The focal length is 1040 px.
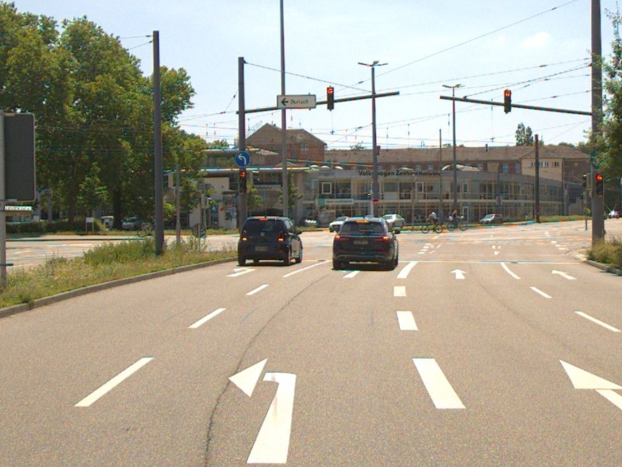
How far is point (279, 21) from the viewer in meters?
47.3

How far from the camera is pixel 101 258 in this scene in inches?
1137

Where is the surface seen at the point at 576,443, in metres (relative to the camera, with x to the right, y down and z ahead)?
(1.87, 1.41, 7.20)

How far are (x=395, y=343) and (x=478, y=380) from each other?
304 cm

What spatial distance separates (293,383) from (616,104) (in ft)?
78.0

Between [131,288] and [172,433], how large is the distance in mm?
14861

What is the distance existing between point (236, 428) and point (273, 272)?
20716 millimetres

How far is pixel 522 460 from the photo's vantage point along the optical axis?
670 centimetres

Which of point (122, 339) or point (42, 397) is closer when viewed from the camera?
point (42, 397)

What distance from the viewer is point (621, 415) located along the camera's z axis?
8248mm

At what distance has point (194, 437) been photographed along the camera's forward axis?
7.50 meters

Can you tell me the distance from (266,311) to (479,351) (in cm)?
571

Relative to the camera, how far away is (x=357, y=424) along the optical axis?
7.90 metres

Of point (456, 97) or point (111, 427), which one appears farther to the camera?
point (456, 97)

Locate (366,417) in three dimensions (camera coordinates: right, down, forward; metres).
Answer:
(0.44, 1.39, 8.25)

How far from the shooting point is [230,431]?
25.3 feet

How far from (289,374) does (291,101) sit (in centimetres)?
3030

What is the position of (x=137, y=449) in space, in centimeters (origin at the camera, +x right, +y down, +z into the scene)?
(-116, 138, 711)

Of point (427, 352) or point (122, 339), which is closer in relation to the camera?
point (427, 352)

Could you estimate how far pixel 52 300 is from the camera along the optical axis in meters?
18.2

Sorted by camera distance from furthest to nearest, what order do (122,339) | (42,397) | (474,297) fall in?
(474,297), (122,339), (42,397)

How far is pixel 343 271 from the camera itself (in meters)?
28.9

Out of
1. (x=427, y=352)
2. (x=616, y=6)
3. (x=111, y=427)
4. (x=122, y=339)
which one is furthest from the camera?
(x=616, y=6)
